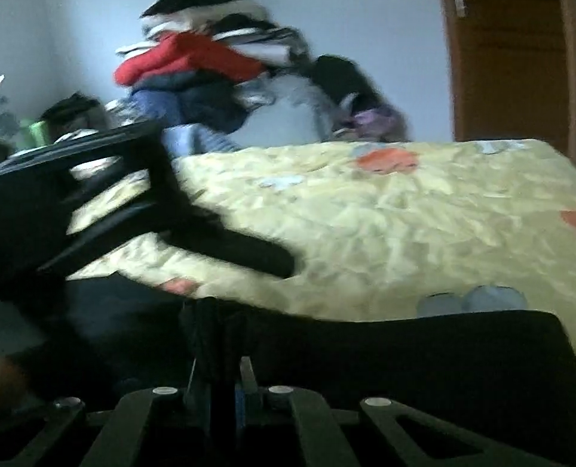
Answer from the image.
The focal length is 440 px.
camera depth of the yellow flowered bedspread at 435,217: 0.42 metres
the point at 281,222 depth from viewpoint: 0.47 metres
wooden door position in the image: 506,3
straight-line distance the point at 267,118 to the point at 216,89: 0.27 metres
